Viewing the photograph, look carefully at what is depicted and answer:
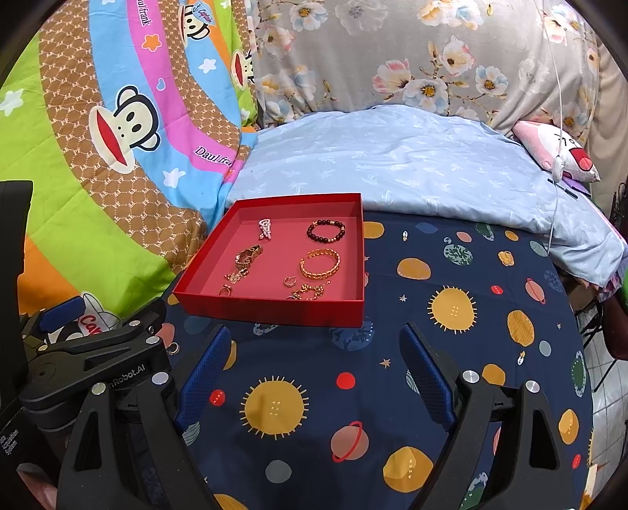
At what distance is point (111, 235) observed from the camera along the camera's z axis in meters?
0.30

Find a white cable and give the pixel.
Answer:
(561, 117)

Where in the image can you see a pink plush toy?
(552, 151)

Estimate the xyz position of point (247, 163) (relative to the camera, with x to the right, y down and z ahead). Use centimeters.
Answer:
(-19.1, -28.4, 62.6)

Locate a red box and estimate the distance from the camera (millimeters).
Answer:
[271, 310], 265 millimeters

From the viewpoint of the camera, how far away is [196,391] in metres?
0.07

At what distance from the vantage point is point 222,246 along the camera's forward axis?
403 millimetres

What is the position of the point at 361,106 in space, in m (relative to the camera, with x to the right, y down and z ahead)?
(0.218, -0.751, 0.971)

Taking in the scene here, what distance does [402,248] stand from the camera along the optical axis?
364 mm

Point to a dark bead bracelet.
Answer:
[326,232]

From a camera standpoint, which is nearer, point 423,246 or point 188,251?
point 423,246

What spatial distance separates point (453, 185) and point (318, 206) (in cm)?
29.6

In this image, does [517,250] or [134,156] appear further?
[134,156]

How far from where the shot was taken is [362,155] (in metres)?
0.59

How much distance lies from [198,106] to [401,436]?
865 mm

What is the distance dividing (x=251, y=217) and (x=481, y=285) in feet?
1.39

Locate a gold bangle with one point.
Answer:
(320, 264)

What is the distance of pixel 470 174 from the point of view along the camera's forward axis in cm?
49.1

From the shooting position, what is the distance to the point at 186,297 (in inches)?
10.95

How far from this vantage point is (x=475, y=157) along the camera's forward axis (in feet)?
1.96

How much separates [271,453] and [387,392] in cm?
12.9

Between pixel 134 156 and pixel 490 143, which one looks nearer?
pixel 134 156
